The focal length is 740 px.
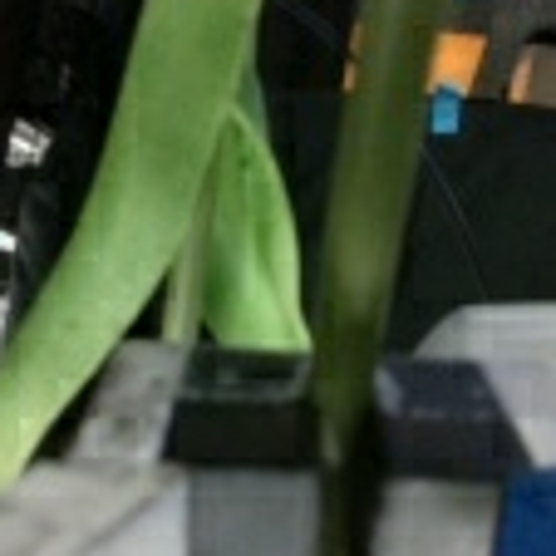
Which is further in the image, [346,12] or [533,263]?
[346,12]

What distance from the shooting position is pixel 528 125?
1.08 meters

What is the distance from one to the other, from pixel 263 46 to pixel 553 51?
816 mm

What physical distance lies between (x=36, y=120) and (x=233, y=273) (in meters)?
2.12

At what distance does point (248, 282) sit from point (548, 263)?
102.9 centimetres

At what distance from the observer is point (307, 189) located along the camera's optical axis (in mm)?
1105

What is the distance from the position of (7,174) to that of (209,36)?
2.14m

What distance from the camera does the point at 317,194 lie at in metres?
1.10

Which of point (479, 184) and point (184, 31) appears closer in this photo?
point (184, 31)

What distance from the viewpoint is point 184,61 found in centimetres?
7.8

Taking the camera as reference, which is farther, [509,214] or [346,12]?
[346,12]

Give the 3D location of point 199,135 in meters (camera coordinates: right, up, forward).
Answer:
(-0.008, 0.015, 0.080)

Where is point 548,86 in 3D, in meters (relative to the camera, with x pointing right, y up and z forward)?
(0.743, 0.526, 2.069)

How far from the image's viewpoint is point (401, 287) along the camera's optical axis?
1112 millimetres

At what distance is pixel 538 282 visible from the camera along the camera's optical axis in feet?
3.47

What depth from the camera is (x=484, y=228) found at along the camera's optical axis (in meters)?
1.07

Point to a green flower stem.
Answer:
(366, 258)

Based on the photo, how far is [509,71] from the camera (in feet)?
7.32
